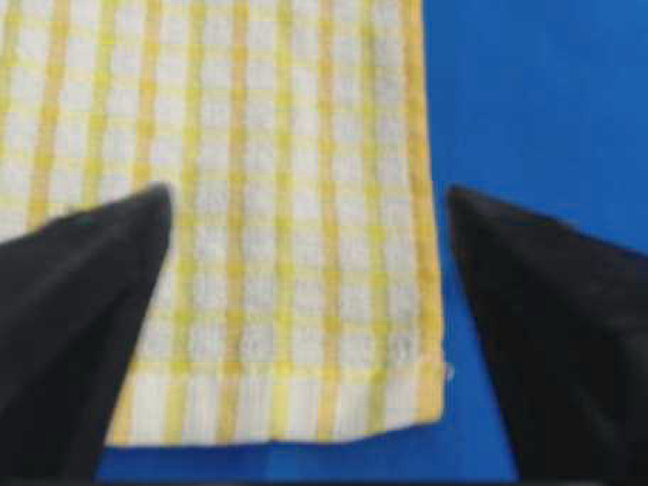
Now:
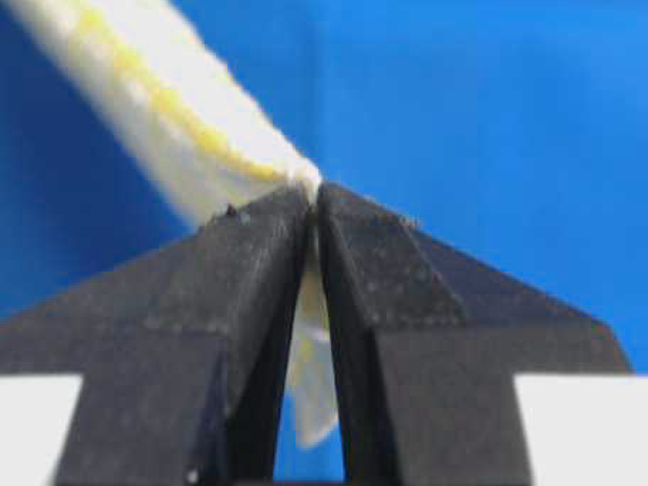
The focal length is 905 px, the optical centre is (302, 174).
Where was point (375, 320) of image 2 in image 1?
on the gripper
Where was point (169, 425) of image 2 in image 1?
on the gripper
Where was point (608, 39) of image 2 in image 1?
out of view
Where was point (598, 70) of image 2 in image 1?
out of view
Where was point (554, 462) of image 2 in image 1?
on the gripper
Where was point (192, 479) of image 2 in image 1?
on the gripper
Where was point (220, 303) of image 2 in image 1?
on the gripper
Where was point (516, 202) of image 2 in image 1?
[491, 79]
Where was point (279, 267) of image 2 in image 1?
on the gripper
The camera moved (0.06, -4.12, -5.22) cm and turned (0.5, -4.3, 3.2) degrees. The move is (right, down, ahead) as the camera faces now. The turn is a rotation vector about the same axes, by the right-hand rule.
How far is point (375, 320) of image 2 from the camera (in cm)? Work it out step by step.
Match in image 1: it moves with the camera, so can't triangulate
Depth by eye ≈ 9.6 cm
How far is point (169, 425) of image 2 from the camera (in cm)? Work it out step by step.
Match in image 1: it moves with the camera, so can't triangulate
Depth by eye ≈ 8.0 cm
